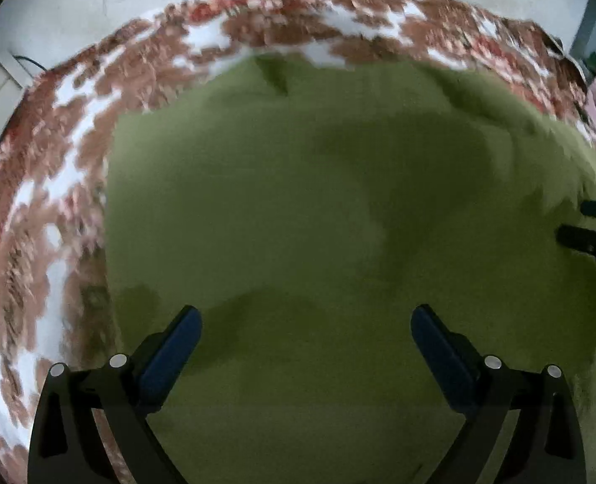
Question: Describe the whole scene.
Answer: A large piece of plain fabric is spread out over a floral-patterned cloth, with a pale surface visible at the top corners. Two gripper fingers reach in from the bottom of the view, and part of another dark object shows at the right edge. Soft shadows fall across the fabric.

Question: How much distance lies between pixel (x=423, y=416) and pixel (x=445, y=183), point to point (millimeters)?
Answer: roughly 159 millimetres

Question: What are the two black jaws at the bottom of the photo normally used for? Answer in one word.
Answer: Gripping

Question: Pixel (x=485, y=201) vs pixel (x=167, y=408), which is nearer the lens?
Answer: pixel (x=167, y=408)

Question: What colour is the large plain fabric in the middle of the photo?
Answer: The fabric is olive green.

